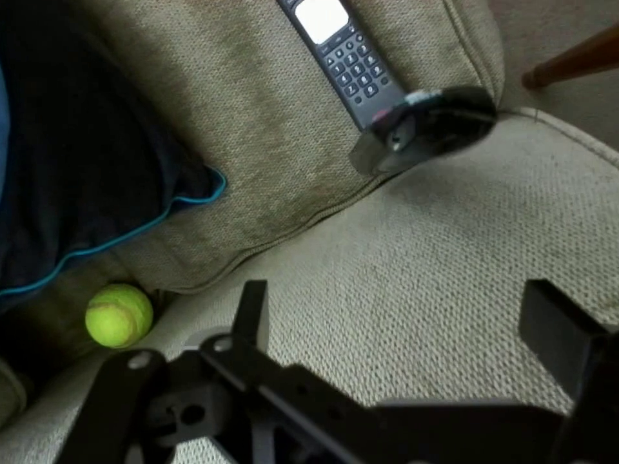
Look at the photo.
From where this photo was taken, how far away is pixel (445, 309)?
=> Pixel (445, 309) sits about 24.9 cm away.
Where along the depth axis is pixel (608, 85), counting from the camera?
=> Depth: 79.7 cm.
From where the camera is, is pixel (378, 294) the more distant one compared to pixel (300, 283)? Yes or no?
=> no
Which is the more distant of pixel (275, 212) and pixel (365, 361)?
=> My answer is pixel (275, 212).
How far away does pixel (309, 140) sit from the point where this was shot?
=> The depth is 42.8 cm.
